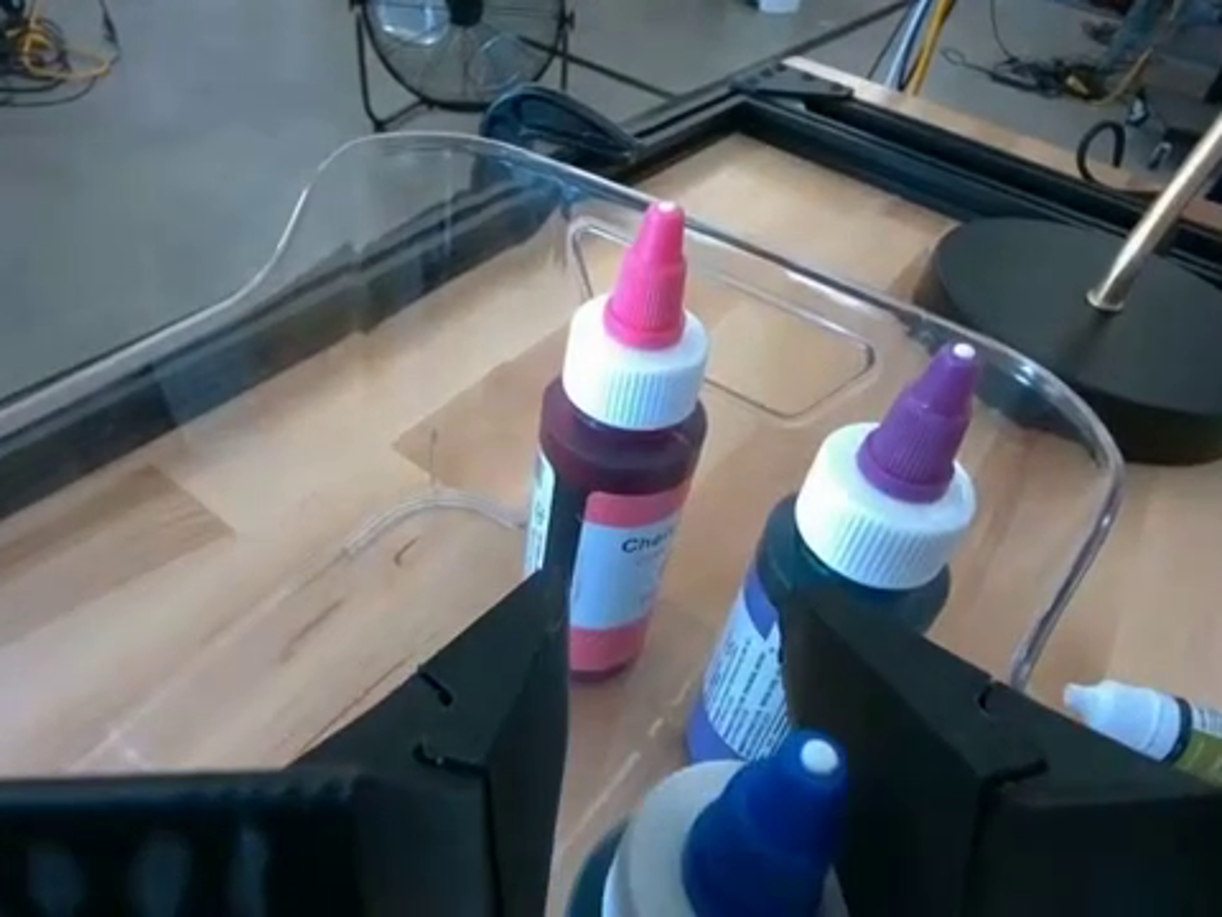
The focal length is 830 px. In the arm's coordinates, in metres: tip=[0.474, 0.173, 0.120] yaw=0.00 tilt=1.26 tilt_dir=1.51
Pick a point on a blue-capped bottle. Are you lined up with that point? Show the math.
Blue-capped bottle: pixel (744, 816)
Spot straight below the gripper: below the image
Gap right in the image ≈ 0.002 m
Gap up in the image ≈ -0.032 m, after correcting for the viewing angle (in raw pixels, the point is above the landing spot)
Image right, in the arm's axes = (cos(yaw), sin(yaw)) = (cos(0.00), sin(0.00)) = (1.000, 0.000)
Image up, in the arm's axes = (-sin(yaw), cos(yaw)) = (0.000, 1.000)
Move = gap right × image right + gap up × image up = 0.002 × (1.000, 0.000) + (-0.032) × (0.000, 1.000) = (0.002, -0.032) m
Goal = tip + move = (0.474, 0.173) + (0.002, -0.032) = (0.476, 0.141) m
Distance to move = √(0.002² + (-0.032)²) = 0.032 m
Lined up (within 0.02 m)? 0.032 ≥ 0.02, so no
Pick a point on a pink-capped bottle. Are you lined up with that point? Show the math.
Pink-capped bottle: pixel (622, 441)
Spot straight below the gripper: below the image
Gap right in the image ≈ -0.006 m
Gap up in the image ≈ 0.054 m
Image right, in the arm's axes = (cos(yaw), sin(yaw)) = (cos(0.00), sin(0.00)) = (1.000, 0.000)
Image up, in the arm's axes = (-sin(yaw), cos(yaw)) = (0.000, 1.000)
Move = gap right × image right + gap up × image up = -0.006 × (1.000, 0.000) + 0.054 × (0.000, 1.000) = (-0.006, 0.054) m
Goal = tip + move = (0.474, 0.173) + (-0.006, 0.054) = (0.468, 0.227) m
Distance to move = √((-0.006)² + 0.054²) = 0.054 m
Lined up (within 0.02 m)? 0.054 ≥ 0.02, so no
